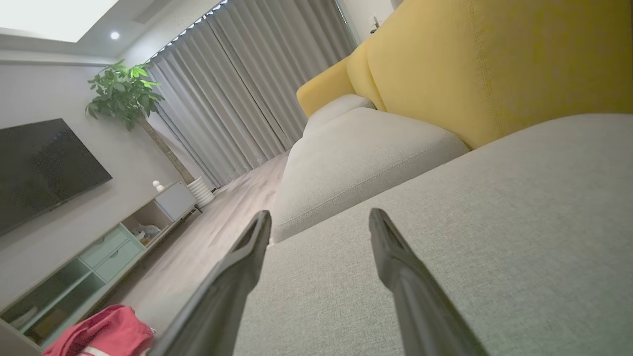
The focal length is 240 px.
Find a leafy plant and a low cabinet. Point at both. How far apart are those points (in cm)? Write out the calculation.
Leafy plant: pixel (123, 91), depth ≈ 270.1 cm
Low cabinet: pixel (99, 257), depth ≈ 180.9 cm
Offset in the image plane ≈ 175.4 cm
Depth offset = 270.1 − 180.9 = 89.2 cm
Straight-line distance = √(offset in the image plane² + depth offset²) = √(175.4² + 89.2²) = 196.8 cm
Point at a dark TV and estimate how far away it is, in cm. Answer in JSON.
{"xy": [45, 167], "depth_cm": 191.2}
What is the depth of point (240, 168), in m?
3.917
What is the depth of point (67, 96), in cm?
242.5
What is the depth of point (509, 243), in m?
0.216
